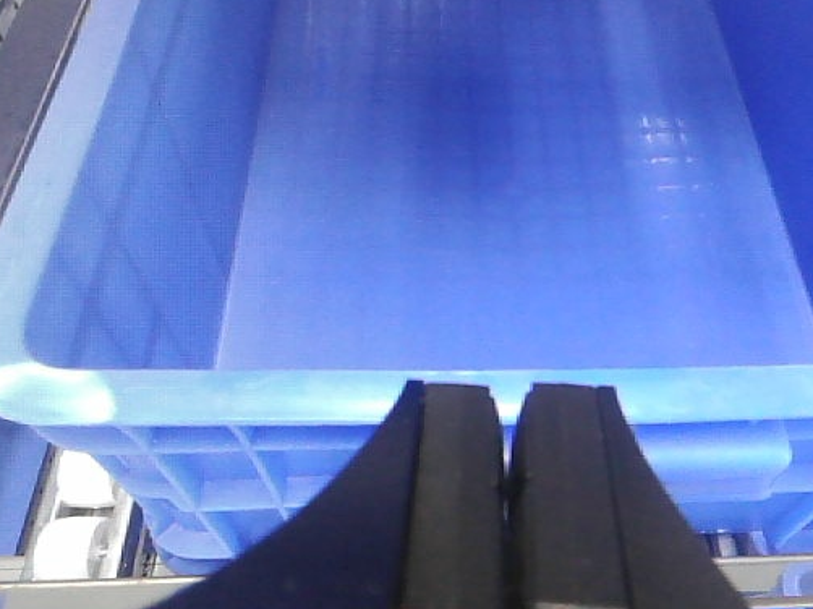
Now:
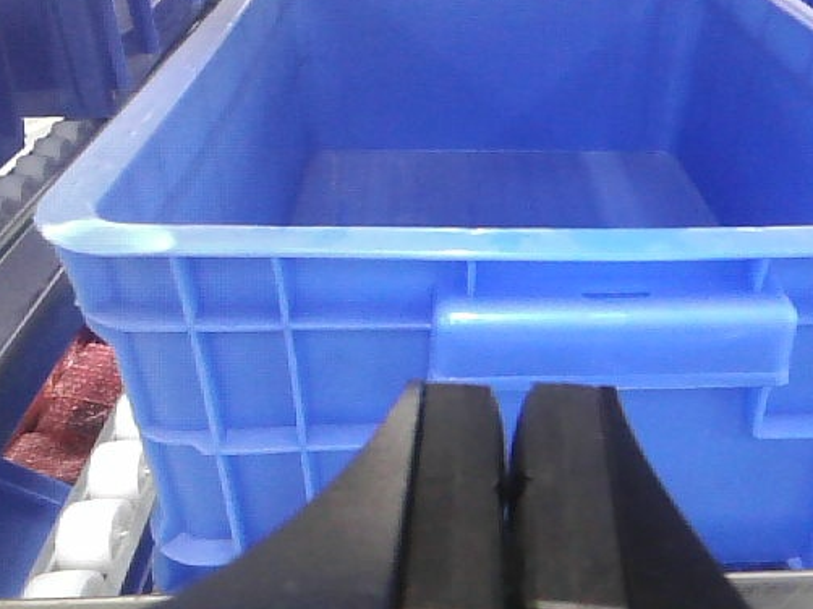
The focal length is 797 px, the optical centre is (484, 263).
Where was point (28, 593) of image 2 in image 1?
[36, 554]
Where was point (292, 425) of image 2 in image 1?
[267, 485]
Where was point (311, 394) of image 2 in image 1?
[283, 474]
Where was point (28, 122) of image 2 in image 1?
out of view
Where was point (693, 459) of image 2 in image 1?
hidden
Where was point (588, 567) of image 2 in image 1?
on the gripper
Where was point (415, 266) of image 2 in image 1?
hidden
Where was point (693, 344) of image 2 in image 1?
[677, 473]
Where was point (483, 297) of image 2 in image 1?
hidden
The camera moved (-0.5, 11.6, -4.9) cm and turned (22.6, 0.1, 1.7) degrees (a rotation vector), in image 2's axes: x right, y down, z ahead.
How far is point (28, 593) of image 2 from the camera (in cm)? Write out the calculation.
Match in image 1: (36, 554)
Lens distortion: small
Corrected for the turn = (36, 554) rotated by (-22.6, -0.1, -1.7) degrees = (-76, 1018)
Shift in y = 1018 - 593 = 425 px
Pixels from centre = 1018 - 263 = 755 px
Depth = (focal length · move down - pixels from centre · move ahead) / shift = (797 · 11.6 - 755 · (-4.9)) / 425 = (9245.2 - (-3699.5)) / 425 = 12944.7 / 425 = 30.5 cm
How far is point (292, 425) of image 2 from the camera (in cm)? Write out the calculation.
Match in image 1: (267, 485)
Lens distortion: small
Corrected for the turn = (267, 485) rotated by (-22.6, -0.1, -1.7) degrees = (230, 898)
Shift in y = 898 - 425 = 473 px
Pixels from centre = 898 - 263 = 635 px
Depth = (focal length · move down - pixels from centre · move ahead) / shift = (797 · 11.6 - 635 · (-4.9)) / 473 = (9245.2 - (-3111.5)) / 473 = 12356.7 / 473 = 26.1 cm
